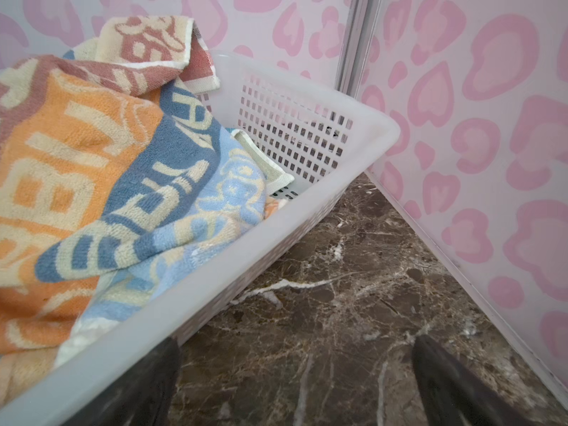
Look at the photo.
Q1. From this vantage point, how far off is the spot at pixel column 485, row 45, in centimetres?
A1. I'd say 23.9 centimetres.

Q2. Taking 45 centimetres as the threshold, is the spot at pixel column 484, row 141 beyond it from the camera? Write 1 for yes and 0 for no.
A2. 0

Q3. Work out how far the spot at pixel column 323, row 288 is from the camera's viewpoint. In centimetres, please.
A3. Depth: 21.0 centimetres.

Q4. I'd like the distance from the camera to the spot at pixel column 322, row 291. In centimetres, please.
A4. I'd say 20.7 centimetres.

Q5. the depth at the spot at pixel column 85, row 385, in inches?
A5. About 2.9 inches.

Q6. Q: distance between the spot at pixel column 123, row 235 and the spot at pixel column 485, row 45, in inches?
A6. Close to 14.3 inches.

